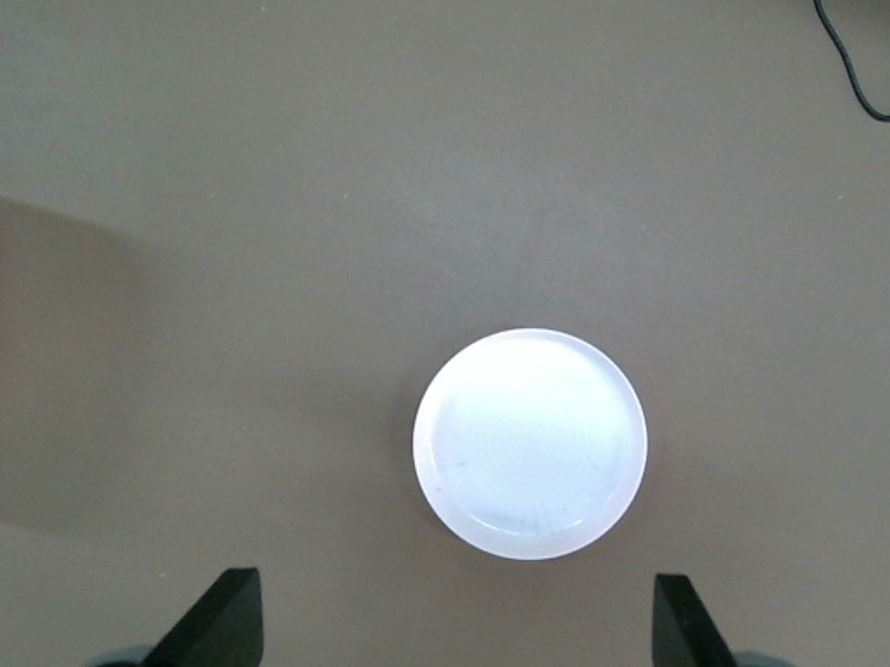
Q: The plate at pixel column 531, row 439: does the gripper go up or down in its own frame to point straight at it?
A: Down.
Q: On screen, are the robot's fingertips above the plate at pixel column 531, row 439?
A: No.
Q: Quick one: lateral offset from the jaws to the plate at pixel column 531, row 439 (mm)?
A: Right 34 mm.
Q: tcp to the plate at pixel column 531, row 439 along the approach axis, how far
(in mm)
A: ~372 mm.
